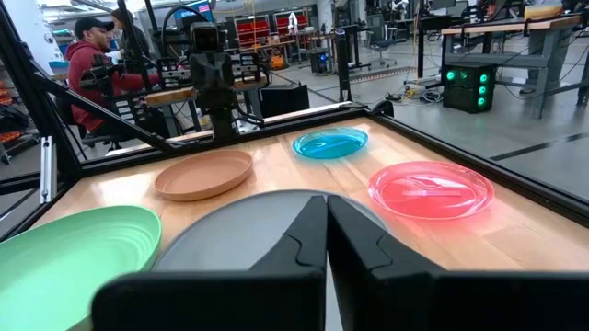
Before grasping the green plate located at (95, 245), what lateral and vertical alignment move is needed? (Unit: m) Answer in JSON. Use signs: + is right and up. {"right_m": -0.297, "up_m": -0.201}
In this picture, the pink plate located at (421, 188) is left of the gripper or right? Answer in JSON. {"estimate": "right"}
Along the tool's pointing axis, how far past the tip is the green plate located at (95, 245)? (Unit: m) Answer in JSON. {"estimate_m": 0.263}
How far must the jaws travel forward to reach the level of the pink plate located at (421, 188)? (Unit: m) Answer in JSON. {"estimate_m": 0.299}
